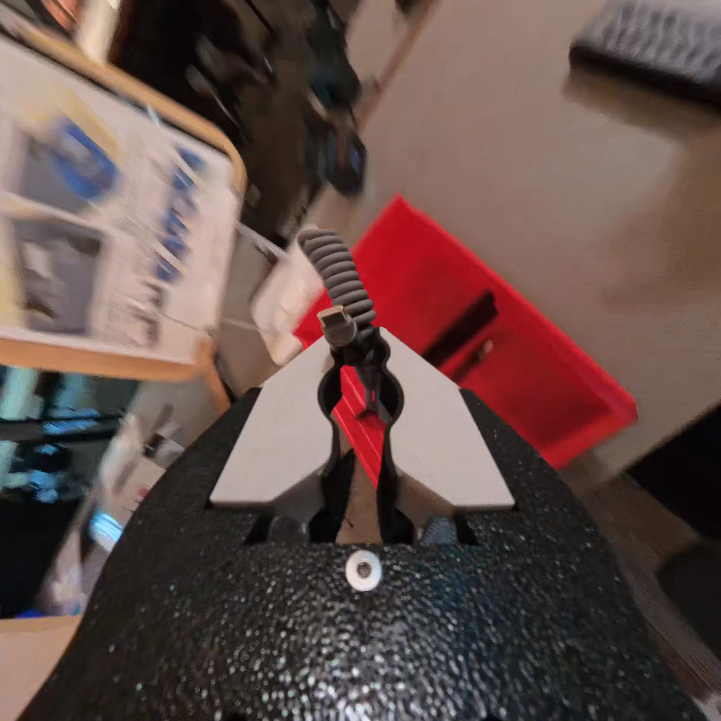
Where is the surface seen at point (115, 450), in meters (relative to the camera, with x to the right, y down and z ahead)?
(-0.722, 0.264, 0.891)

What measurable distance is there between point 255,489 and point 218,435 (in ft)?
0.07

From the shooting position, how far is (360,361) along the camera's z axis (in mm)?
130

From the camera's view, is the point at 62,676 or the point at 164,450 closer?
the point at 62,676

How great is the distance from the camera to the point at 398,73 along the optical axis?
0.48 metres

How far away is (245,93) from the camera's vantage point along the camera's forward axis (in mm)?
2193

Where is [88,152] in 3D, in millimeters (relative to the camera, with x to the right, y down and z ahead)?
(-298, -228, 331)

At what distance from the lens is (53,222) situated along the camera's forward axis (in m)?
0.32

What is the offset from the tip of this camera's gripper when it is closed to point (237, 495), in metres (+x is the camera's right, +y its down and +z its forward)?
(-0.027, 0.044, -0.088)

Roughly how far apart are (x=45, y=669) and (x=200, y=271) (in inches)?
16.10

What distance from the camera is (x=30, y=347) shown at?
12.66 inches

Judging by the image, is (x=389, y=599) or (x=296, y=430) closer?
(x=389, y=599)

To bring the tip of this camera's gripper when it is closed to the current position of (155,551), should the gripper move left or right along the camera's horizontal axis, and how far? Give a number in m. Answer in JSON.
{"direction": "left", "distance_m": 0.038}

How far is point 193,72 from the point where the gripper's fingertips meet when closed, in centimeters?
235.9

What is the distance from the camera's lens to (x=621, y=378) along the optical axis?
281mm

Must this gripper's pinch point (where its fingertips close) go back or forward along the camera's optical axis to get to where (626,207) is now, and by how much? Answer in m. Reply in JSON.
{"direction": "forward", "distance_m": 0.140}

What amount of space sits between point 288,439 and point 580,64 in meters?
0.49

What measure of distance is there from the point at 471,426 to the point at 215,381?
649mm

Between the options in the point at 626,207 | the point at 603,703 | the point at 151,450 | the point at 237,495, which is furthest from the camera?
the point at 151,450

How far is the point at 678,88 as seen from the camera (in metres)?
0.27

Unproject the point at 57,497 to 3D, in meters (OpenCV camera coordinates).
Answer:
(-3.419, 1.545, 3.415)

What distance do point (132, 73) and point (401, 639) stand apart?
1.86 meters

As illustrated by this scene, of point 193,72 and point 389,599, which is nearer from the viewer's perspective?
point 389,599

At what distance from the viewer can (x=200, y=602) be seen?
0.150 feet

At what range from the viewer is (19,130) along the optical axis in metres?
0.30

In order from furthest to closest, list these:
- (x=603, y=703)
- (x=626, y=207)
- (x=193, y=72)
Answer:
1. (x=193, y=72)
2. (x=626, y=207)
3. (x=603, y=703)

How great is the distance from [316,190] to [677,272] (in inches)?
20.80
